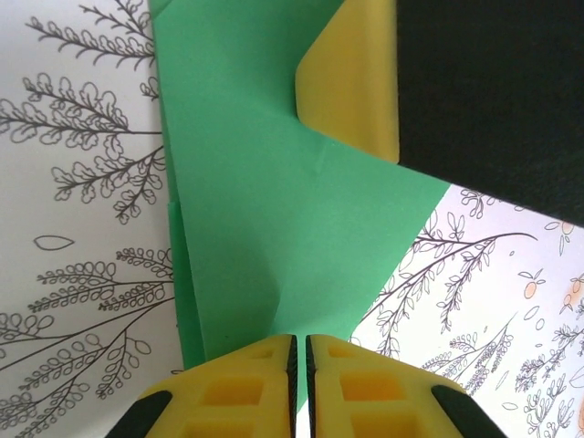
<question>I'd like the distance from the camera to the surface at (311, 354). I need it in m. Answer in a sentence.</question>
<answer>The range from the camera to the surface at (311, 354) is 0.077 meters.</answer>
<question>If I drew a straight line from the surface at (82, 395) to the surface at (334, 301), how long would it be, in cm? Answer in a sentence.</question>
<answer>The direct distance between the surface at (82, 395) and the surface at (334, 301) works out to 7.1 centimeters.</answer>
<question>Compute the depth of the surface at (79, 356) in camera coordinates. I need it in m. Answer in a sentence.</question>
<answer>The surface at (79, 356) lies at roughly 0.083 meters from the camera.</answer>
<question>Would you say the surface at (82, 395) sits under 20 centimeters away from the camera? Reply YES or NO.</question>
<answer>YES</answer>
